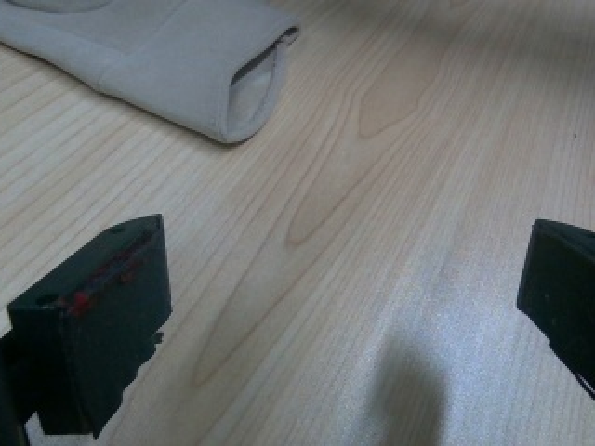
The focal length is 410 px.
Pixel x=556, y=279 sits 8.0 cm from the camera.
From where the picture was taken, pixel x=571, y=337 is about 7.7 cm away.
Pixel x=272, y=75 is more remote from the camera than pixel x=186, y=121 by 2.7 cm.
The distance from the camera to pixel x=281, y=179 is 14.8 cm.
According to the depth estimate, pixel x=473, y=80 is 19.3 cm from the camera.
